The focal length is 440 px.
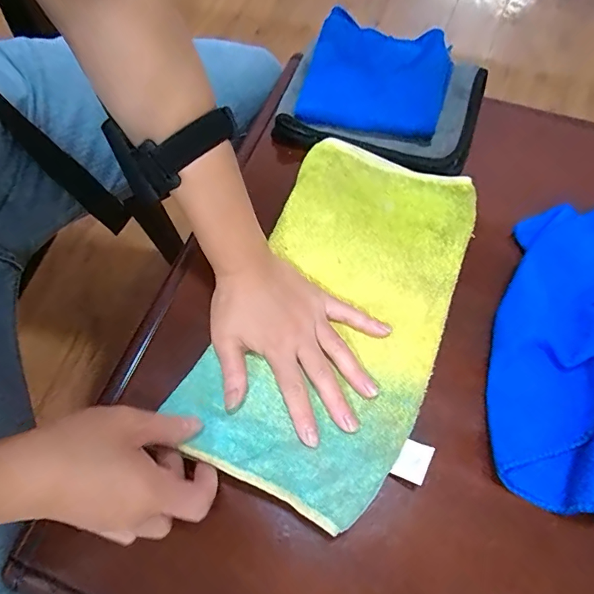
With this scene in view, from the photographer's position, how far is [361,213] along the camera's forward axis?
419 mm

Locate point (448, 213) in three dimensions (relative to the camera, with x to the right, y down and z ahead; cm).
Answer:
(14.0, -7.7, 41.5)

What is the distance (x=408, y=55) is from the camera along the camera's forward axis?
49.0 centimetres

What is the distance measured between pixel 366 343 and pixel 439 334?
58mm

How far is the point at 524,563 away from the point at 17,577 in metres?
0.351

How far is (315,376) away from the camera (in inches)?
13.25

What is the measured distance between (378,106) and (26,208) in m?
0.359

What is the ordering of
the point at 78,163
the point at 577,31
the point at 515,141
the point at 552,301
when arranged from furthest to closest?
the point at 577,31 > the point at 515,141 > the point at 78,163 > the point at 552,301

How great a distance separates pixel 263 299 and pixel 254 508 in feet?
0.504

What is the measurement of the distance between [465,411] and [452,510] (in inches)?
3.00

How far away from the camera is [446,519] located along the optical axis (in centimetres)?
31.2

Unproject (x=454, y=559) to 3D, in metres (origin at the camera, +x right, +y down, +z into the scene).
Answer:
(0.109, 0.183, 0.299)

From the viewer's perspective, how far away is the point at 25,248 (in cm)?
42.4

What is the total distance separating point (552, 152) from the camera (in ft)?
1.585

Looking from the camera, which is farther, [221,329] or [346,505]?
[221,329]

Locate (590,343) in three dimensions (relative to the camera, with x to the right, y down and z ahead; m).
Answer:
(0.218, 0.035, 0.332)

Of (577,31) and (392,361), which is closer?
(392,361)

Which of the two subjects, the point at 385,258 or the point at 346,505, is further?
the point at 385,258

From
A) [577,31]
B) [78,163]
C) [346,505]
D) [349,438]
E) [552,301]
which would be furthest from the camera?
[577,31]

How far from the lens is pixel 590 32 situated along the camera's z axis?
50.94 inches

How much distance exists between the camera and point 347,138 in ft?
1.496

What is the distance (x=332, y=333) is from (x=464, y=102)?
0.973ft

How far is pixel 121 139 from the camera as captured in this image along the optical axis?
13.70 inches
